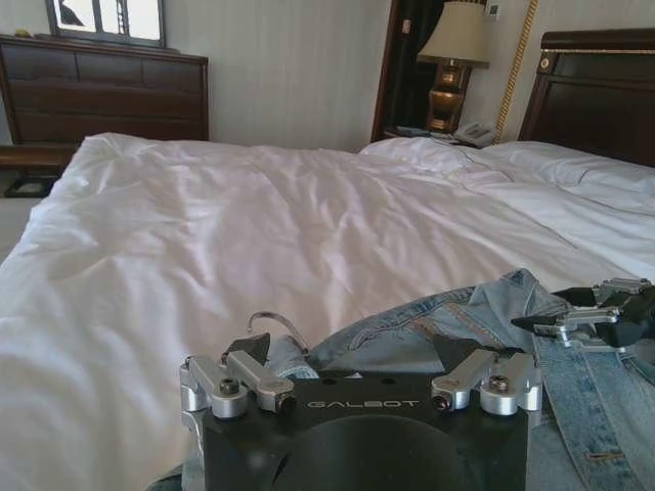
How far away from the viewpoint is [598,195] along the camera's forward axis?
1.05m

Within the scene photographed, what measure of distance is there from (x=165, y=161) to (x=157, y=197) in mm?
324

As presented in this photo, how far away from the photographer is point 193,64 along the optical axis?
2.60m

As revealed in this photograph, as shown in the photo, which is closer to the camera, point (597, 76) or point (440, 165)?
point (440, 165)

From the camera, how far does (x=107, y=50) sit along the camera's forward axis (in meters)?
2.39

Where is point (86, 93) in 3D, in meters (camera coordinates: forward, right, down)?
(2.433, -1.482, -0.956)

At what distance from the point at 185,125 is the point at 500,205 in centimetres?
229.4

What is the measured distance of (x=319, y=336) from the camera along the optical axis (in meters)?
0.52

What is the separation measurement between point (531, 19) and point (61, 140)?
2.85 metres

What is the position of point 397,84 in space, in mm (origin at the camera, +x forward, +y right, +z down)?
(3541, 596, -1463)

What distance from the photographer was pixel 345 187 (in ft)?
3.67

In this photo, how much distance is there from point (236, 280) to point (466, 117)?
2516 millimetres

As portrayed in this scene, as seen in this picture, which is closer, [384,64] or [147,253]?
[147,253]

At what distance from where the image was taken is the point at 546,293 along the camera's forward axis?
0.48 metres

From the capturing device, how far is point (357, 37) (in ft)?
11.16

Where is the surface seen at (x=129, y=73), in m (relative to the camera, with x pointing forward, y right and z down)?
(2.481, -1.243, -1.101)

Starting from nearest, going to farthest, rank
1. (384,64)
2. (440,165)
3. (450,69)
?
(440,165)
(450,69)
(384,64)

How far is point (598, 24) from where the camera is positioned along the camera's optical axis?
186.3 cm

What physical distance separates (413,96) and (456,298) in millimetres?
3471

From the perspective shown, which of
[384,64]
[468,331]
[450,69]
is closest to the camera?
[468,331]

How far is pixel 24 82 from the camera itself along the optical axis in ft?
7.54

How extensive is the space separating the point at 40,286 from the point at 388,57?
11.544 feet

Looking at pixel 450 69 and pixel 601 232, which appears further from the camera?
pixel 450 69
